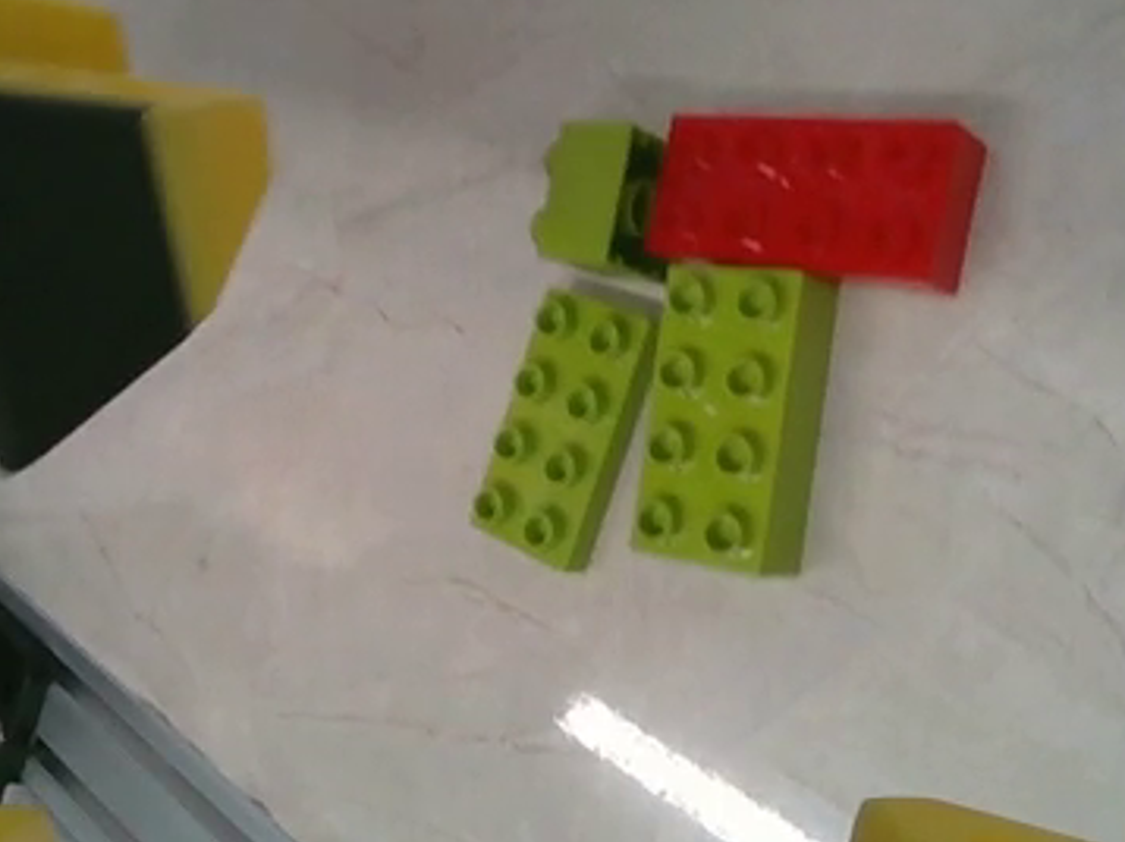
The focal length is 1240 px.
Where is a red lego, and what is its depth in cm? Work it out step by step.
Pixel: (865, 199)
Edge pixels: (662, 173), (971, 208)
Size in the image = sqrt((971 - 662)**2 + (208 - 173)**2) = 311 px
Real size ~ 6.4 cm
Depth = focal length * real size / size in the image = 1240 * 6.4 / 311 = 25.5 cm
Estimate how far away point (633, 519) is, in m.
0.292
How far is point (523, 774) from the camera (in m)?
0.305
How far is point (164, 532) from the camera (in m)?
0.406
